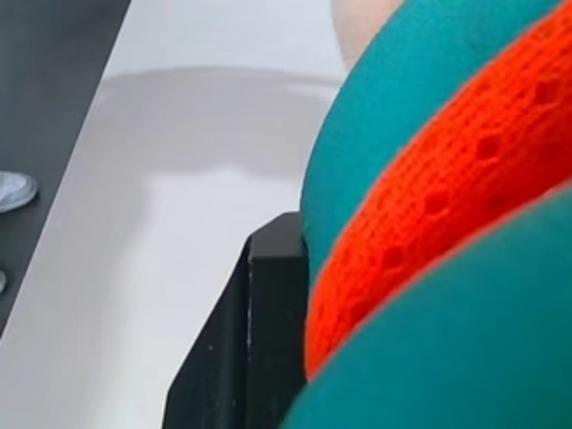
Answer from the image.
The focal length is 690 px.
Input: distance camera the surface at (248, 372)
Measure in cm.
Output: Maybe 6.6 centimeters.
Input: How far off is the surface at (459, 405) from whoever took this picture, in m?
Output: I'd say 0.056 meters.
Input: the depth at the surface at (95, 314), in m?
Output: Maybe 0.314 meters.
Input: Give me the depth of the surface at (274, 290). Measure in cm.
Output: 7.2 centimeters, roughly.
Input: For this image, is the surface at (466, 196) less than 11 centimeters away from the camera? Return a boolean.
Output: true
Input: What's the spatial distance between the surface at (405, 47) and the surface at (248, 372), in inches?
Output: Roughly 1.3 inches.
